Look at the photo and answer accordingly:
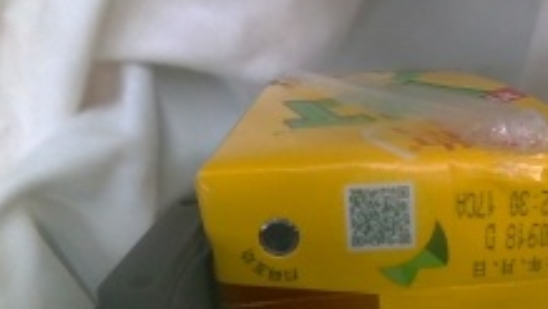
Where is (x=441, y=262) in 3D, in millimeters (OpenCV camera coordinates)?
(24, 15, 74)

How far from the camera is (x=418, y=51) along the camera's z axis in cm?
20.4

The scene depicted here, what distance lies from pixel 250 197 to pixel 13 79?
0.124 metres

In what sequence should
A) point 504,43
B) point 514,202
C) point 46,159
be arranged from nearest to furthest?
point 514,202, point 46,159, point 504,43

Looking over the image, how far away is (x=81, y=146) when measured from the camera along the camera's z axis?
0.502ft

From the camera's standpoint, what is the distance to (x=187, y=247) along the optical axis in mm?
78

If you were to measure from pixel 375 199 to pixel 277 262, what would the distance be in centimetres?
1.7

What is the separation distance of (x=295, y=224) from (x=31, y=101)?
0.120m

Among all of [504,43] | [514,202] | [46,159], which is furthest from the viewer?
[504,43]

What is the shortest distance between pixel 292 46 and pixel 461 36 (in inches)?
2.69

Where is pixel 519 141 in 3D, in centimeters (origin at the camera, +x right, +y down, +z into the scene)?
(3.6, -0.2, 7.5)

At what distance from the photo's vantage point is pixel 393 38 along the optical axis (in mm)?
206

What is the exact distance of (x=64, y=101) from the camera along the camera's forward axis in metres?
0.164

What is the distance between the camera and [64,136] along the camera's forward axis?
155 mm

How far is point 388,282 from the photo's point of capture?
76 millimetres

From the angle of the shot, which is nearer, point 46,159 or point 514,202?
point 514,202

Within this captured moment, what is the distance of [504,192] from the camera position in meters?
0.071

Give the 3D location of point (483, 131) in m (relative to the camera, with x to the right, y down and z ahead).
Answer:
(0.033, -0.004, 0.081)

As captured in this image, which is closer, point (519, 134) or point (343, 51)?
point (519, 134)

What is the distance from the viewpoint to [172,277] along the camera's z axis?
0.071m

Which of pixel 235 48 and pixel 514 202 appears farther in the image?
pixel 235 48

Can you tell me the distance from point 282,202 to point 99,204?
0.323ft
